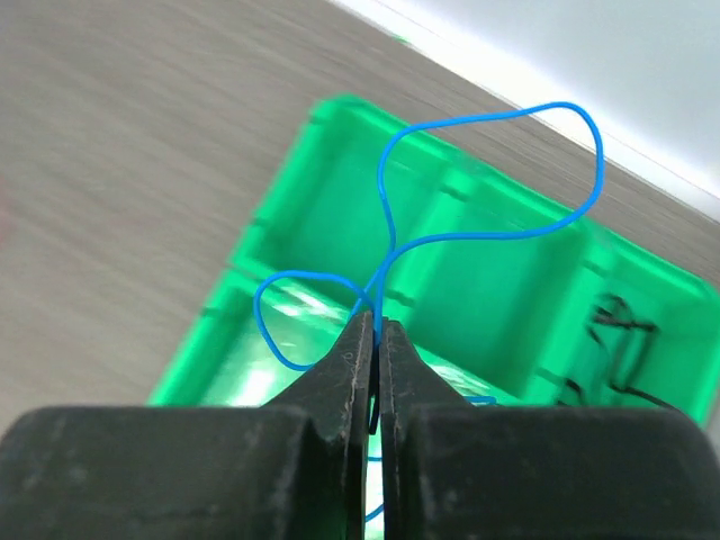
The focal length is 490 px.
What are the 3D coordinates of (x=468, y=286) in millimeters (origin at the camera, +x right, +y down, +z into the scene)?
(97, 15, 431)

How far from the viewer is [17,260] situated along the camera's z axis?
0.424 meters

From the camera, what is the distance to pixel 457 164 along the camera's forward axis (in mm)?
384

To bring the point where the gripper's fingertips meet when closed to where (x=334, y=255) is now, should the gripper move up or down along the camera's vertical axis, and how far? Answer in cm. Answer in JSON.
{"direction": "up", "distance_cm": 3.0}

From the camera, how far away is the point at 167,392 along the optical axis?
0.336 meters

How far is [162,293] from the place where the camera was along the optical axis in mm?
425

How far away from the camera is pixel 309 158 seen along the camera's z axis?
0.376m

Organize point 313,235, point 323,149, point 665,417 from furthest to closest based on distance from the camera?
point 313,235 → point 323,149 → point 665,417

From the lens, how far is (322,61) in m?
0.459

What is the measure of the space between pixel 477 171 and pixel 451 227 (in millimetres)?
69

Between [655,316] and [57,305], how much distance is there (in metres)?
0.523

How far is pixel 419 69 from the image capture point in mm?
462

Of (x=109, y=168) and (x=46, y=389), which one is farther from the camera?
(x=109, y=168)

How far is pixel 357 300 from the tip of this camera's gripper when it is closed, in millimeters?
264

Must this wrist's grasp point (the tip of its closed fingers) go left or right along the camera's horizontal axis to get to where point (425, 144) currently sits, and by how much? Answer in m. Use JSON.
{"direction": "right", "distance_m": 0.051}

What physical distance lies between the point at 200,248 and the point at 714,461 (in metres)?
0.432

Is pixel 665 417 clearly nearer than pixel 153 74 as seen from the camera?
Yes

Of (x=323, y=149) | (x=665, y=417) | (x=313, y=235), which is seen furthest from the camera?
(x=313, y=235)

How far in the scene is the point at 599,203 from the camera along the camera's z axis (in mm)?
451

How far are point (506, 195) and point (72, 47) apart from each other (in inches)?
16.18

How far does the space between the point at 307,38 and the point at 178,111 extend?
0.138 meters

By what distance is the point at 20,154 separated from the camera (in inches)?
17.20

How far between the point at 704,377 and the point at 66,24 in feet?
2.030

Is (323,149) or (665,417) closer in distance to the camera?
(665,417)

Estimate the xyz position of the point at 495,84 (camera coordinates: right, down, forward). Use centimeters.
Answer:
(13.2, -18.0, 46.5)

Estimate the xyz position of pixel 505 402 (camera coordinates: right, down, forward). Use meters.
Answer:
(0.104, 0.094, 0.342)

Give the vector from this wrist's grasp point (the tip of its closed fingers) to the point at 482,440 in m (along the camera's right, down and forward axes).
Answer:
(0.004, -0.006, -0.117)
